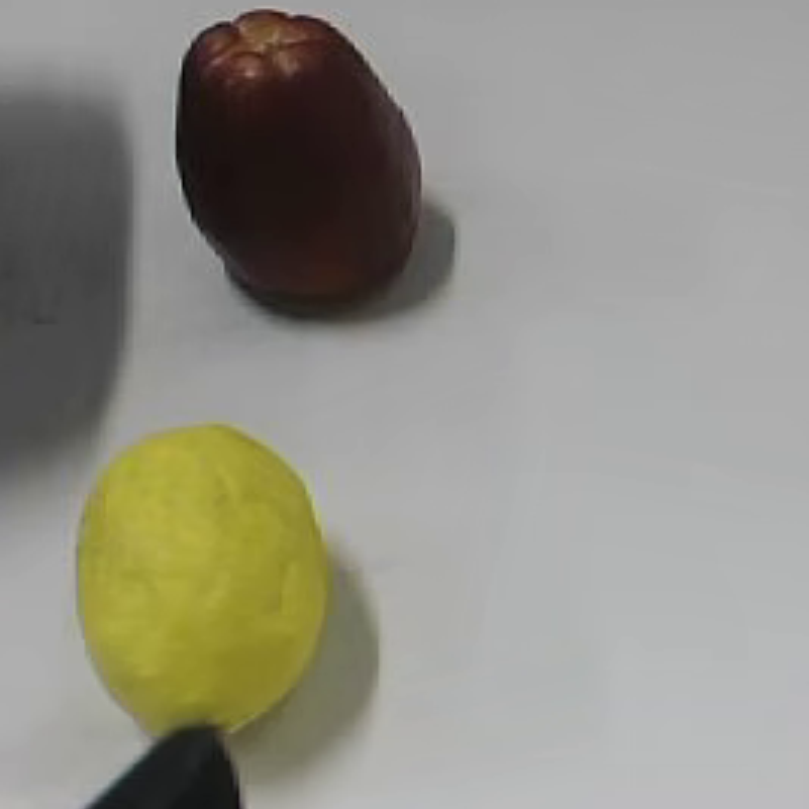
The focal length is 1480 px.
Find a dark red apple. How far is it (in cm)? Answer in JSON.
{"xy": [295, 137], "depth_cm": 37.4}
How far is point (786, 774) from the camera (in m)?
0.32
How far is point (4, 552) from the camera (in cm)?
36.8
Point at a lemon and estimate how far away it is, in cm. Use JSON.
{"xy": [201, 546], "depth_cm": 29.4}
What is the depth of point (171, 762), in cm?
11.1
